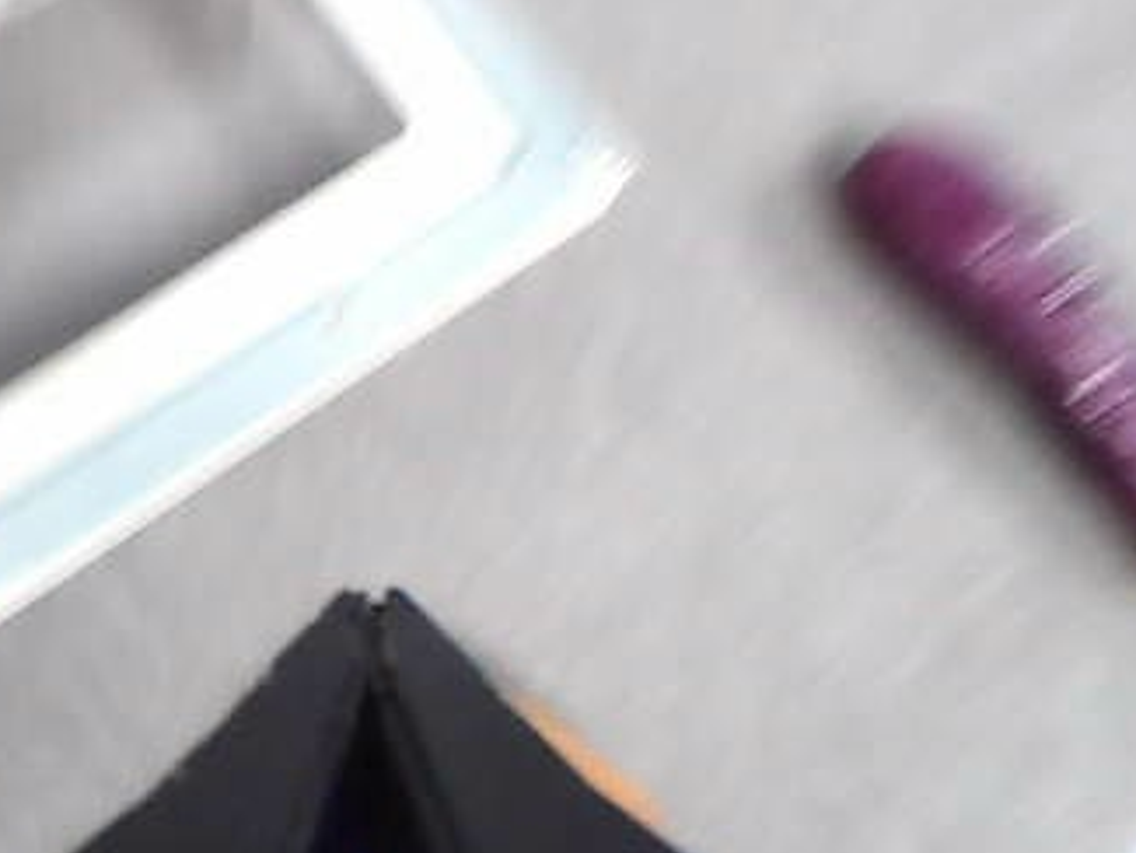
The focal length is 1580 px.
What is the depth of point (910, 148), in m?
0.463
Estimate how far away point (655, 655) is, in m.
0.436
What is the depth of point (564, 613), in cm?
43.4
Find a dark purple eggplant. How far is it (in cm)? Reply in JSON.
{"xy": [1043, 361], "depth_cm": 45.5}
